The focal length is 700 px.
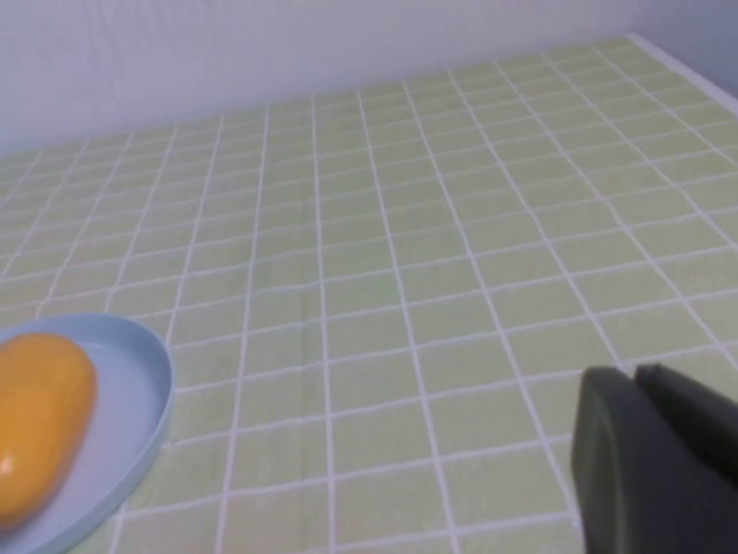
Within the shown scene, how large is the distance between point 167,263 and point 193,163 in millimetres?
184

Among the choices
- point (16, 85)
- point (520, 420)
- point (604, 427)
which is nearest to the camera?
point (604, 427)

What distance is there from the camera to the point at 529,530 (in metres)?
0.29

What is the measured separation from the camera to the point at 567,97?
65.6cm

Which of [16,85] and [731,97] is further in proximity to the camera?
[16,85]

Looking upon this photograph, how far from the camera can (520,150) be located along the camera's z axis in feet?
1.91

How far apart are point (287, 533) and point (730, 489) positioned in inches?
10.15

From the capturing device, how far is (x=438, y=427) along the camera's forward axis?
1.142ft

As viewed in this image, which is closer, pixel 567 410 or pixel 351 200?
pixel 567 410

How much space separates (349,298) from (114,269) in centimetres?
20.1

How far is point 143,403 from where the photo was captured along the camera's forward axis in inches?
15.60

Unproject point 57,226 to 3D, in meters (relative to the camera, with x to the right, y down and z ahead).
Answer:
(-0.270, -0.057, 0.615)

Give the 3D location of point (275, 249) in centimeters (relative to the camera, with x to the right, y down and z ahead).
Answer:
(-6.8, -3.1, 51.9)

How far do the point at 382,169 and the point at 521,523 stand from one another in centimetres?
36.8

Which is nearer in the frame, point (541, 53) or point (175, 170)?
point (175, 170)

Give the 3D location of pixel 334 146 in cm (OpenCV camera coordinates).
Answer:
(-3.0, -13.7, 65.8)

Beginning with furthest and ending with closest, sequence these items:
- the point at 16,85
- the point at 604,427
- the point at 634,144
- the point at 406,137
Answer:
the point at 16,85
the point at 406,137
the point at 634,144
the point at 604,427

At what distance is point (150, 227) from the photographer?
58.2 cm

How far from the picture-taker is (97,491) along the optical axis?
0.35m

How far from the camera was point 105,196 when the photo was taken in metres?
0.65

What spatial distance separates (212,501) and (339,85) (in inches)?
21.55

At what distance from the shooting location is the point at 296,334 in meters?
0.43

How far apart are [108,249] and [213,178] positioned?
12.5 centimetres
